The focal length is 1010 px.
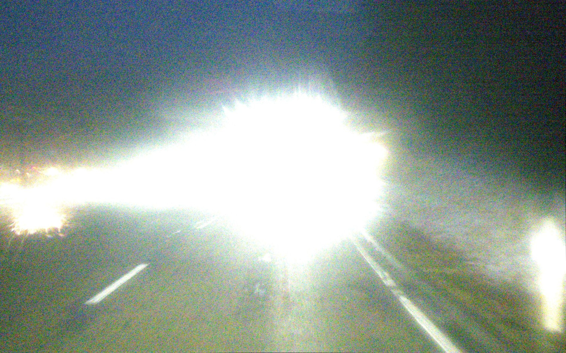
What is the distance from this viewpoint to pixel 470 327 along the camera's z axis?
30.0ft

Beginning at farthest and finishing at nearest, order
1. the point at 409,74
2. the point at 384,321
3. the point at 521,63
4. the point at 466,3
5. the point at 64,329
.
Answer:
the point at 409,74
the point at 466,3
the point at 521,63
the point at 384,321
the point at 64,329

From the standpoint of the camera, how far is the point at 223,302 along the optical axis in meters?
10.9

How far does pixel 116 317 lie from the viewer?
978cm

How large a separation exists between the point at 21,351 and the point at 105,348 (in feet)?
2.26

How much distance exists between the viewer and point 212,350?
26.7ft

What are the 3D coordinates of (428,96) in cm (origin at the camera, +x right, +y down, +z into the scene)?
(899, -464, 6169)

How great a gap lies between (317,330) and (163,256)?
22.9 ft

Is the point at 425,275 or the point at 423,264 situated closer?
the point at 425,275

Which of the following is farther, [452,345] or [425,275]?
[425,275]

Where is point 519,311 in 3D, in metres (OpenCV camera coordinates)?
(2.37, 1.38, 10.03)

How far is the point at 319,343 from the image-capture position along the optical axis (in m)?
8.48

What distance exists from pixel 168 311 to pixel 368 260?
636 centimetres

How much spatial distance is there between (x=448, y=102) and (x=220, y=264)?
39.2 meters

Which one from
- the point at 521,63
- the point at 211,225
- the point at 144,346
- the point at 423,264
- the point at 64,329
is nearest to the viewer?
the point at 144,346

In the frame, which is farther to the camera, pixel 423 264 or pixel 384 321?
pixel 423 264

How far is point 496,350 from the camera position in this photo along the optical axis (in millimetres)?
7856

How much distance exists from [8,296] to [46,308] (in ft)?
3.14

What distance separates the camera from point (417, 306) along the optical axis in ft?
35.5

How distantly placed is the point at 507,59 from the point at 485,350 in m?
20.5

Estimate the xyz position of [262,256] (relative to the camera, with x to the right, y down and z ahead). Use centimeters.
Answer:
(-30, 135, 1646)

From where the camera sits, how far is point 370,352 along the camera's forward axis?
8216mm

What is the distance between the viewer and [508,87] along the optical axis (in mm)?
27818
